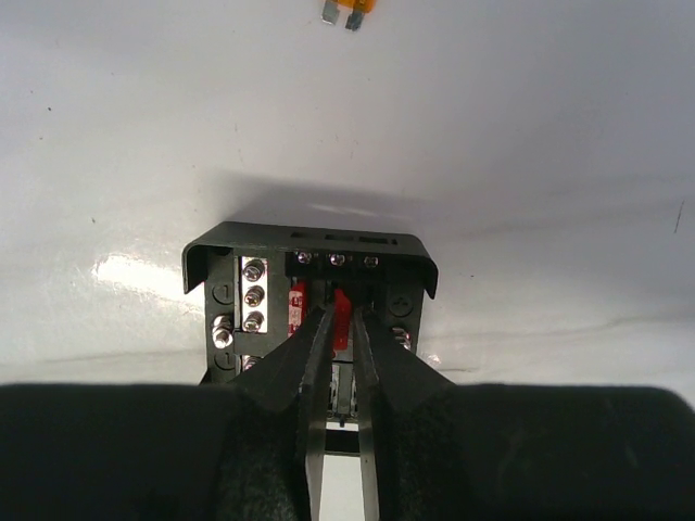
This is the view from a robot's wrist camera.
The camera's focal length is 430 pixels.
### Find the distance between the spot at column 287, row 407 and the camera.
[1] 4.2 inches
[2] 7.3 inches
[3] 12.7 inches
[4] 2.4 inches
4

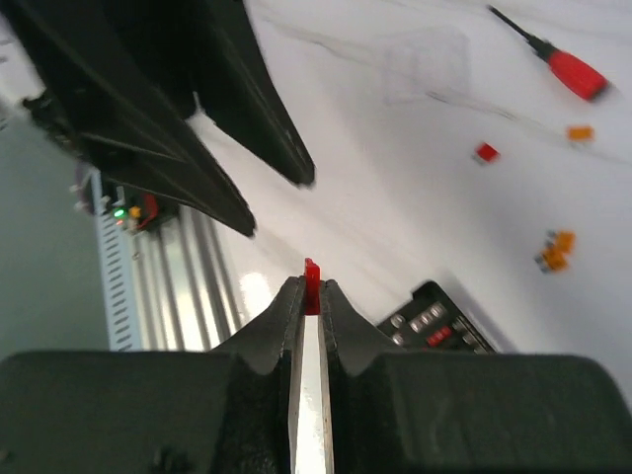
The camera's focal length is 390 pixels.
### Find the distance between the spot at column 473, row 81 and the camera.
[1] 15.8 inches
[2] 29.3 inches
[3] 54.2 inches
1

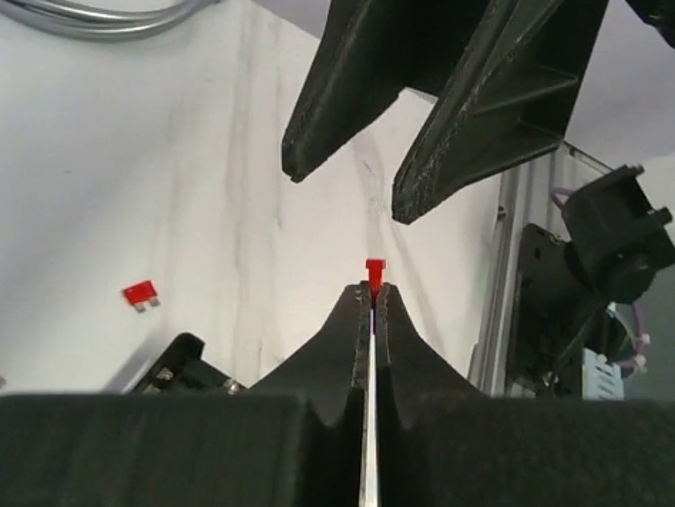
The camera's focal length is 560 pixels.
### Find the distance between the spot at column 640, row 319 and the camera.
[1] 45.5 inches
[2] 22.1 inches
2

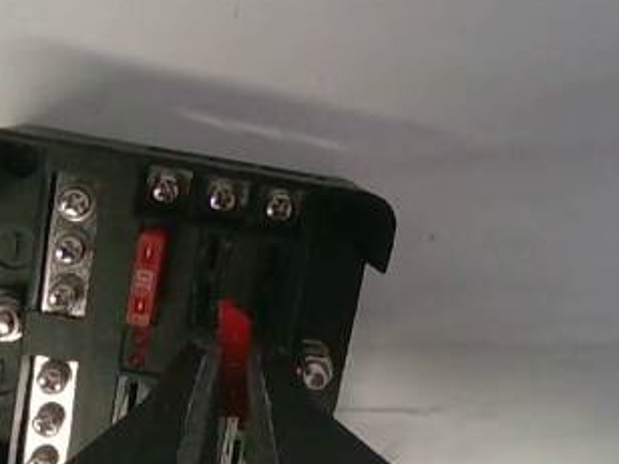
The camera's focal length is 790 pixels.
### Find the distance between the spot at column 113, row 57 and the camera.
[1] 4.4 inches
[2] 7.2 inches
2

